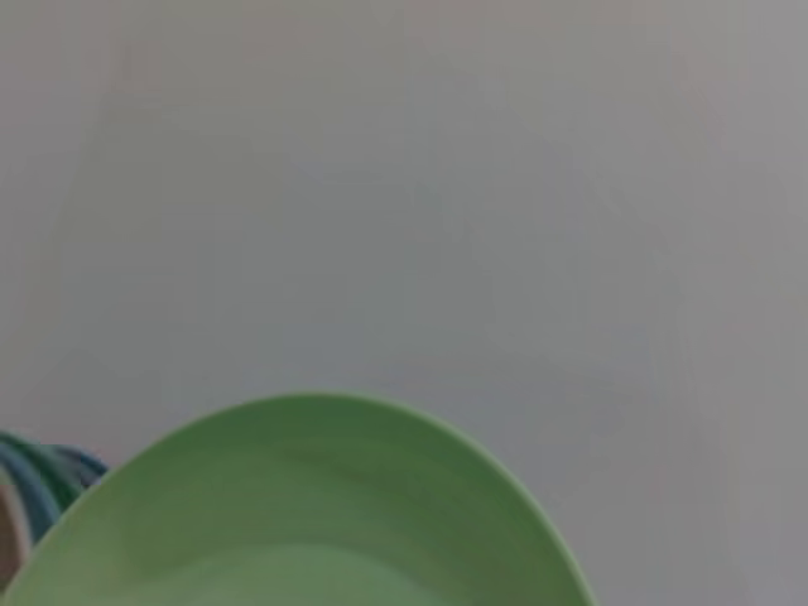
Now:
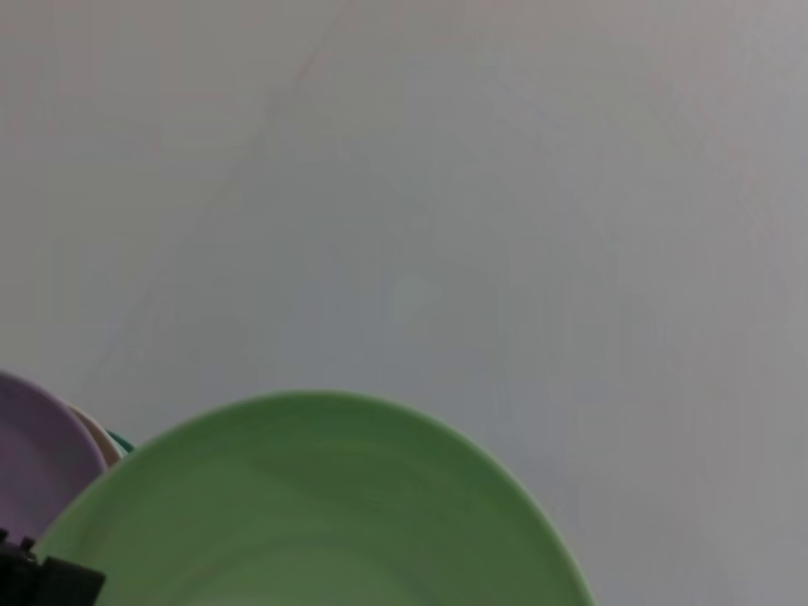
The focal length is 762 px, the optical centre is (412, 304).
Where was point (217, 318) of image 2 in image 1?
[115, 284]
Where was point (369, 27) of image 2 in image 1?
out of view
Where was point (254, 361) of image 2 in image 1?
[163, 321]
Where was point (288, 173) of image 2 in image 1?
[158, 112]
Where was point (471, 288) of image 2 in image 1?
[380, 192]
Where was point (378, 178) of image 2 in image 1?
[256, 96]
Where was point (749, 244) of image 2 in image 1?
[668, 76]
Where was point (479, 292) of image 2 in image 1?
[389, 194]
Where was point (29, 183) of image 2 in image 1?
out of view
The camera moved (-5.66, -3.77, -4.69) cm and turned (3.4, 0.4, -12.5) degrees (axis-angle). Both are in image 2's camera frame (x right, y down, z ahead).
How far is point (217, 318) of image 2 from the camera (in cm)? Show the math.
Match in image 1: (115, 284)
Lens distortion: small
Corrected for the turn = (115, 284) rotated by (-3.4, -0.4, 12.5) degrees = (116, 264)
Disparity in x = 116 - 217 = -101 px
Pixels from centre = 116 - 412 = -296 px
Depth = (focal length * move right - pixels from centre * move ahead) / disparity = (762 * (-5.66) - (-296) * (-4.69)) / (-101) = (-4312.92 - 1388.24) / (-101) = -5701.16 / (-101) = 56.4 cm
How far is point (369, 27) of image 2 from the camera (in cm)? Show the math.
Match in image 1: out of view, so can't triangulate
Depth by eye ≈ 63.0 cm
